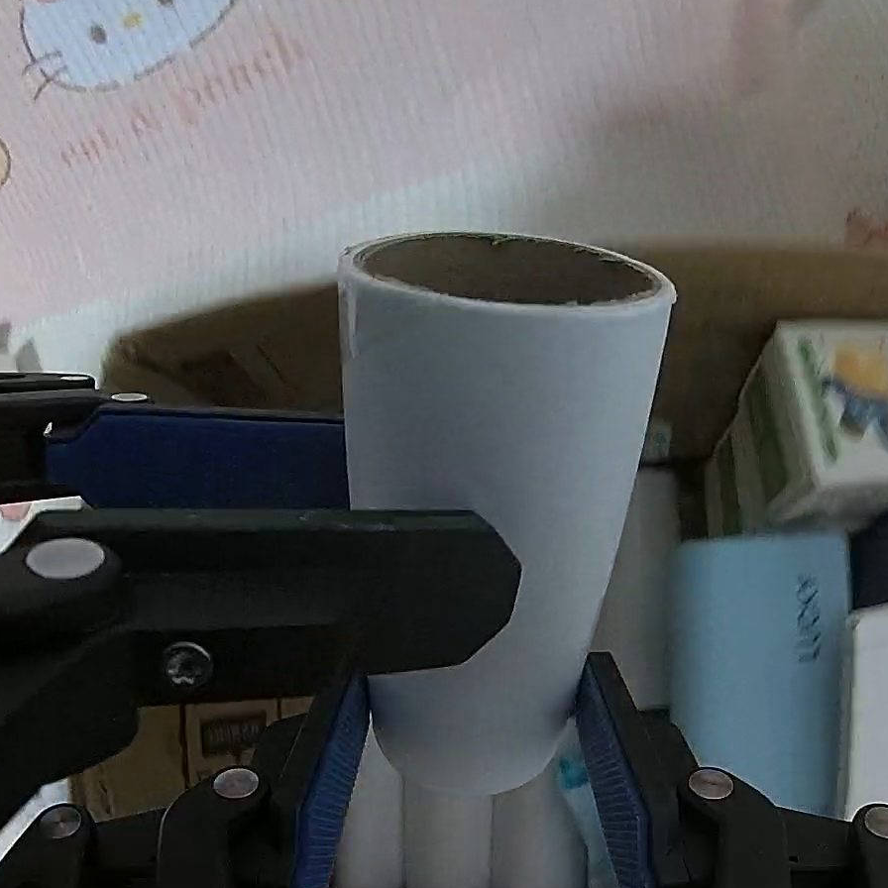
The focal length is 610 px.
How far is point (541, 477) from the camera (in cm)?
7.7
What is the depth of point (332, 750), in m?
0.09
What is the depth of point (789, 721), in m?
0.15
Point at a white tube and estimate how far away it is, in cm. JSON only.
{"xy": [499, 363], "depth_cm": 6.9}
